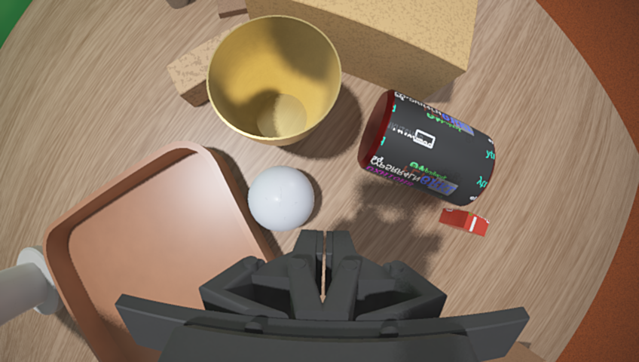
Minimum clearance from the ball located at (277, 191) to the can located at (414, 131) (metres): 0.045m
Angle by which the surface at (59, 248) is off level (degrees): 90°
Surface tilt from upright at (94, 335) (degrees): 0°
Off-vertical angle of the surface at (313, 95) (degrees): 9°
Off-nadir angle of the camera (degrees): 5°
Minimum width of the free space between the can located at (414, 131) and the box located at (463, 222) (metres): 0.004m
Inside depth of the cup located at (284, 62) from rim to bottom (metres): 0.116m
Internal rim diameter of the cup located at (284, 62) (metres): 0.076m
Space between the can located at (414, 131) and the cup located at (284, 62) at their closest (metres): 0.043m
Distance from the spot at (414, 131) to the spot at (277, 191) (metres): 0.114m
